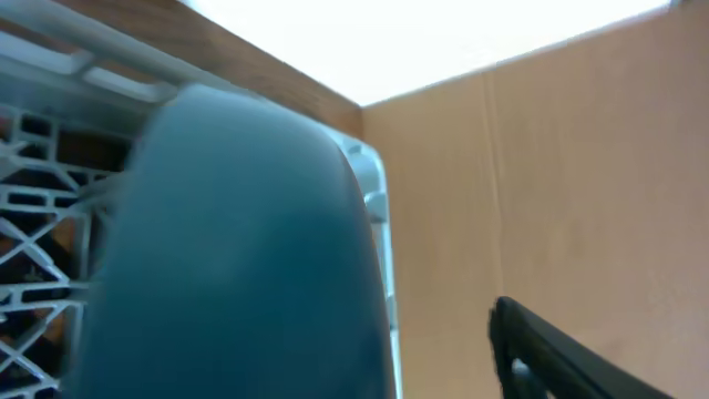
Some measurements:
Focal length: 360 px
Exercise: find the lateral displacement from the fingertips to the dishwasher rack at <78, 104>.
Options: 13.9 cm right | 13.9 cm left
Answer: 13.9 cm left
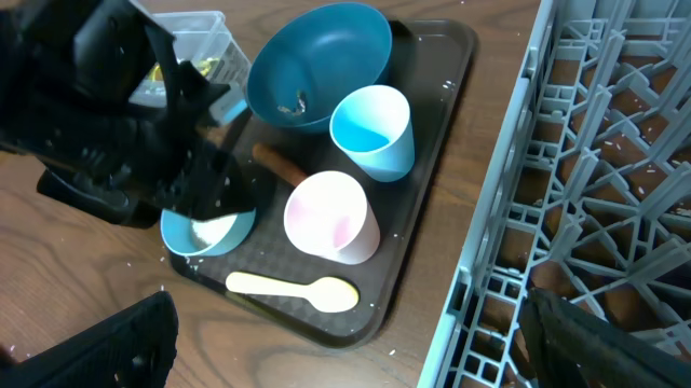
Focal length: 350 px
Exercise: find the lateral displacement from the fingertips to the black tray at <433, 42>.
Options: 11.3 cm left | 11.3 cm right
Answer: 11.3 cm right
